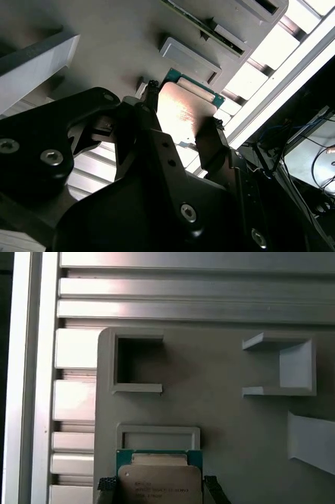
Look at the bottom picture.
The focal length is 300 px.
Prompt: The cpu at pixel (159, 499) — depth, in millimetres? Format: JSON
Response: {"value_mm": 151}

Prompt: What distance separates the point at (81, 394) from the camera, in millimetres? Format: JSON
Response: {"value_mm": 226}

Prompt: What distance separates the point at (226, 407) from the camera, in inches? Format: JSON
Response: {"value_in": 8.9}

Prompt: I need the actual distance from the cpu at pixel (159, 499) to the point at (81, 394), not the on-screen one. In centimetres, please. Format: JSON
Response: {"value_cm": 10.8}

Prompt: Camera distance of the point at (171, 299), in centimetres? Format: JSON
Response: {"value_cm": 23.4}

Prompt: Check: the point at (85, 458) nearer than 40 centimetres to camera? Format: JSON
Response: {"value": true}

